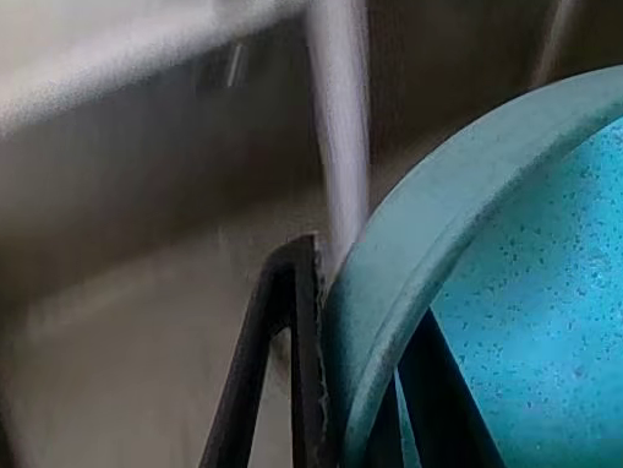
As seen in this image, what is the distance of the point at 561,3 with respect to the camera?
54.0cm

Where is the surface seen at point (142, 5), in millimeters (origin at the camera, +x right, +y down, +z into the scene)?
(-82, -109, 387)

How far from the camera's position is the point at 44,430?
1.711 feet

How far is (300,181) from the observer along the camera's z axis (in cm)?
57.2

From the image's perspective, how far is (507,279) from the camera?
0.165 m

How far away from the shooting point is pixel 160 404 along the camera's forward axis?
53.3cm

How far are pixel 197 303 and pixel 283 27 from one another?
211 millimetres

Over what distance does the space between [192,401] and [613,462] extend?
0.395 m

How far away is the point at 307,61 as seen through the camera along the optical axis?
46.5cm

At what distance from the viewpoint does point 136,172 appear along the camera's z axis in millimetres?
477

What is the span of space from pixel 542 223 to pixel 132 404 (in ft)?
1.392

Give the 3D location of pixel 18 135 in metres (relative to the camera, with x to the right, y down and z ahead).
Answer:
(-0.150, -0.050, 0.401)

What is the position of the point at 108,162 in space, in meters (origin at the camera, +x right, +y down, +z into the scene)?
(-0.118, -0.041, 0.455)

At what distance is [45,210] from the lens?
0.465 metres

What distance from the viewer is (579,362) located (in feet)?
0.567
